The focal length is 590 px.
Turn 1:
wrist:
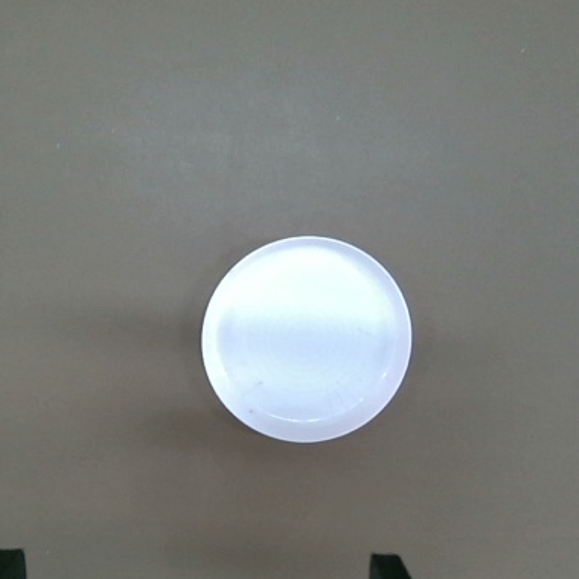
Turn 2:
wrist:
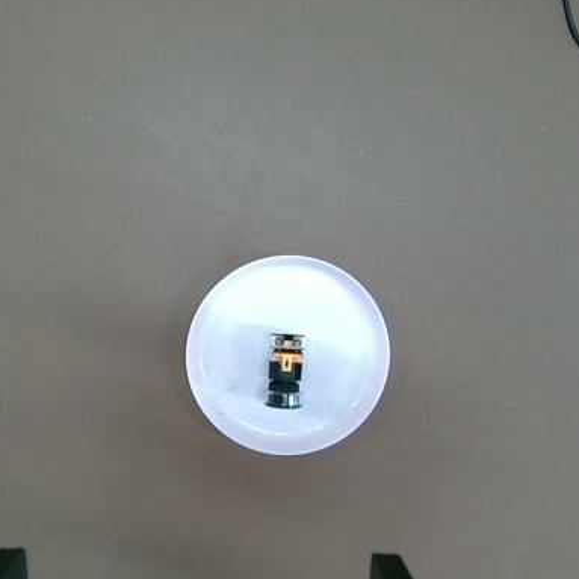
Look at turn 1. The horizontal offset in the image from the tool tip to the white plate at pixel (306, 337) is 2.8 inches right.
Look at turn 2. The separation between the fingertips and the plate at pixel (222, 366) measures 15.2 inches.
